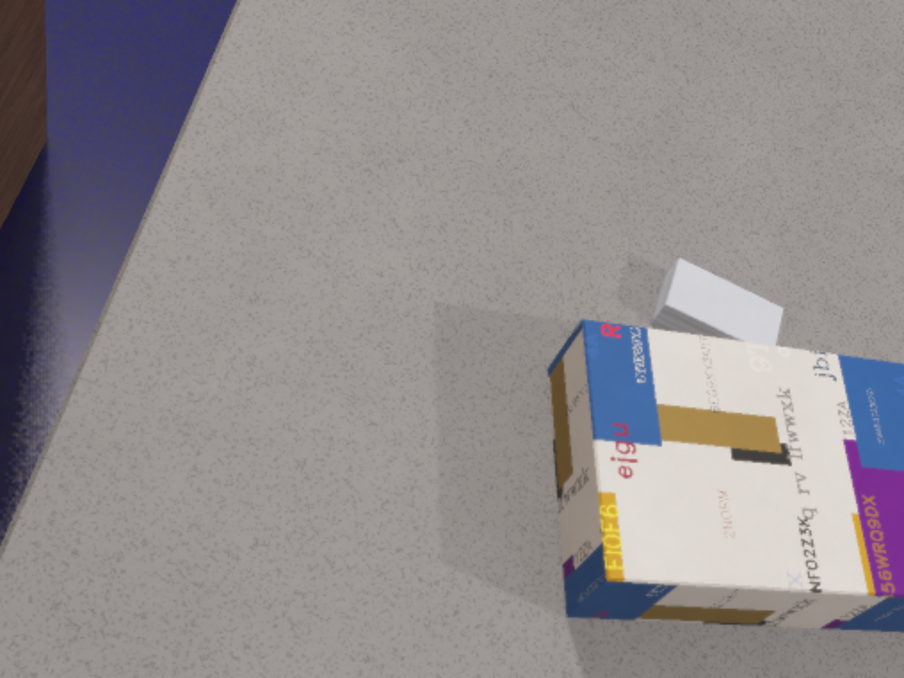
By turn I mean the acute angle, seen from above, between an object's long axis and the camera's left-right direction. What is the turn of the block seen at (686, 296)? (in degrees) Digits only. 19
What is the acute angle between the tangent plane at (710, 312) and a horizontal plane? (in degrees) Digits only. 1
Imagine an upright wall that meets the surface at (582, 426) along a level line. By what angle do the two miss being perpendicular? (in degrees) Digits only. 89
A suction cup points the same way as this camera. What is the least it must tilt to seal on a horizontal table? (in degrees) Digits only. 35
